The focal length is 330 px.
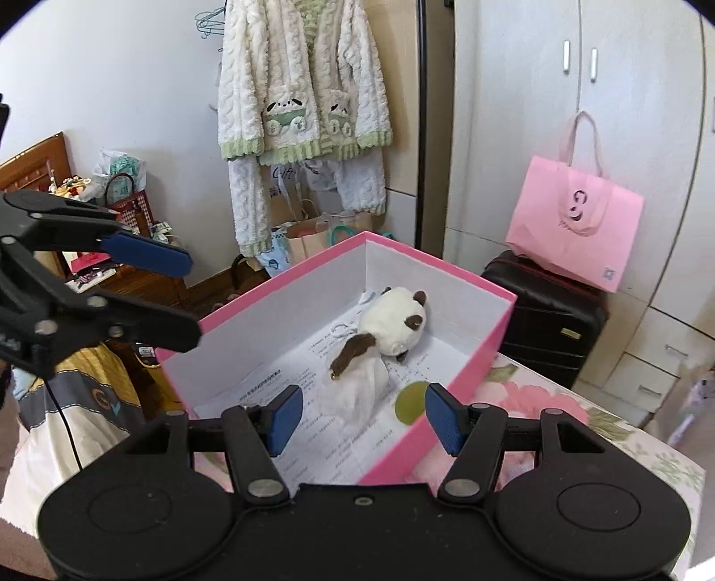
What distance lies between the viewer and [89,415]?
0.592 metres

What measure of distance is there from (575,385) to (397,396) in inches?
38.61

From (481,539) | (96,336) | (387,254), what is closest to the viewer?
(481,539)

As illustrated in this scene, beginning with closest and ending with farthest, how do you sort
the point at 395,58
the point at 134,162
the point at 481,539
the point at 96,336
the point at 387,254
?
the point at 481,539 < the point at 96,336 < the point at 387,254 < the point at 395,58 < the point at 134,162

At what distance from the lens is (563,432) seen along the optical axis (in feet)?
0.254

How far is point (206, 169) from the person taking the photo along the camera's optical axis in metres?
1.273

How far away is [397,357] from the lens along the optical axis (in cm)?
37.0

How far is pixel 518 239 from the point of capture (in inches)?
29.33

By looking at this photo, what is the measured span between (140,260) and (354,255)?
279mm

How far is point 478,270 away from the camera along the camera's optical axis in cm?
103.2

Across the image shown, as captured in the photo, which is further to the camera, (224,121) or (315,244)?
(315,244)

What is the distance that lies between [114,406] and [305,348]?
2.452 feet

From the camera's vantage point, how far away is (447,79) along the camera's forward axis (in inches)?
33.70

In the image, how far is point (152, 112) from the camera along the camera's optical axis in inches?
37.91

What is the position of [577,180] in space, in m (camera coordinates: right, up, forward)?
(0.517, 0.328, 0.631)

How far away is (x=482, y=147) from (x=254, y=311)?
0.805 m

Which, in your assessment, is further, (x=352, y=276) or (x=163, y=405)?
(x=163, y=405)

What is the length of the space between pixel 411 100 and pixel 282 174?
70.8 centimetres

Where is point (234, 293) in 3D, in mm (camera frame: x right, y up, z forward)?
(-656, 122, 1624)

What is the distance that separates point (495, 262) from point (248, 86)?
80.5cm

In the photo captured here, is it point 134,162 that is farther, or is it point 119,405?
point 134,162

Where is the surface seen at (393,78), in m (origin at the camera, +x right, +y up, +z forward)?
(0.106, 0.813, 0.924)

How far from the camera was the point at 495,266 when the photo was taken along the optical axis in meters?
0.805
